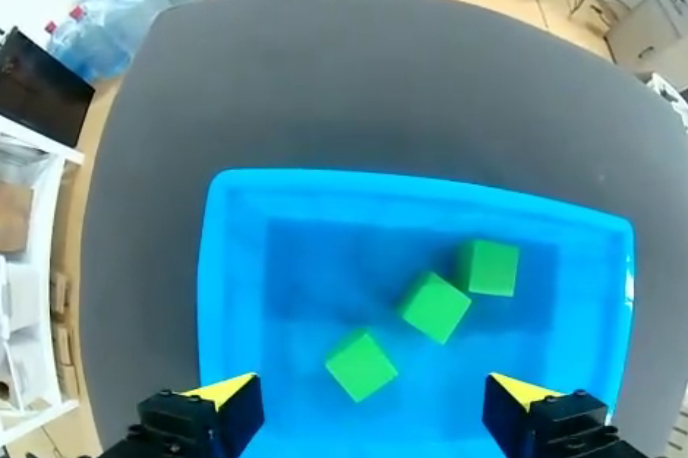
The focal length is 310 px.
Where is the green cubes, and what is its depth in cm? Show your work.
Location: (434, 305)
Endpoints: (418, 331), (452, 284)
Span in the image = √((452 − 418)² + (331 − 284)²) = 58 px
Real span ≈ 3.1 cm
Depth = focal length × real span ÷ span in the image = 310 × 3.1 ÷ 58 = 16.6 cm
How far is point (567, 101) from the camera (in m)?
0.218
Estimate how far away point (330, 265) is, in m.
0.192
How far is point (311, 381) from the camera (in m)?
0.189
